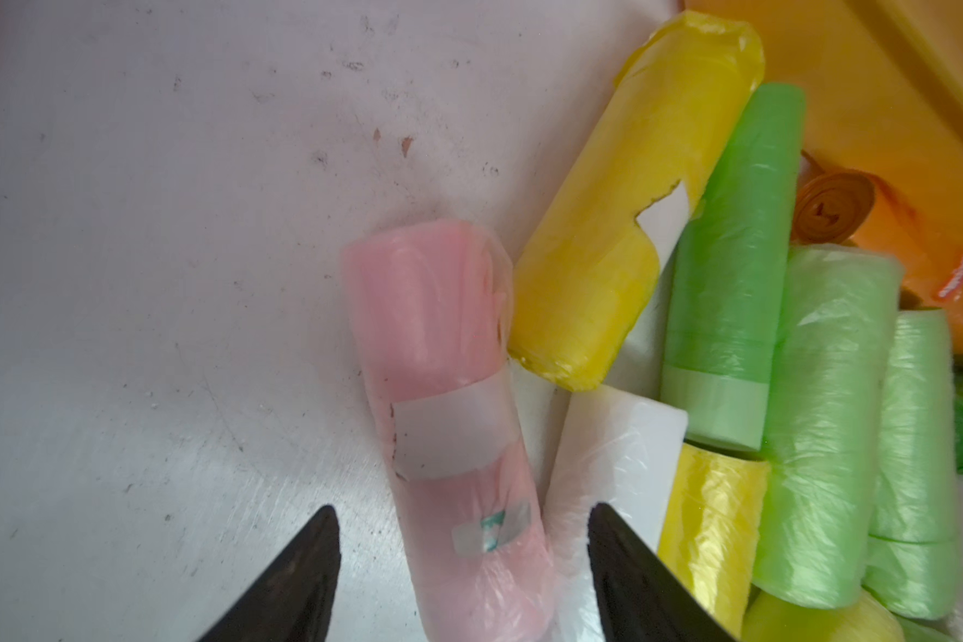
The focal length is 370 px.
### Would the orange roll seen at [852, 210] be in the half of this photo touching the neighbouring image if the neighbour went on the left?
No.

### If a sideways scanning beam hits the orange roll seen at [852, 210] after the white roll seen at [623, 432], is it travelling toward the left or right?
Right.

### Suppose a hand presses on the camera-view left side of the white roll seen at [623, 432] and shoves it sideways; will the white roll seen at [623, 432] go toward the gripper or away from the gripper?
Away from the gripper.

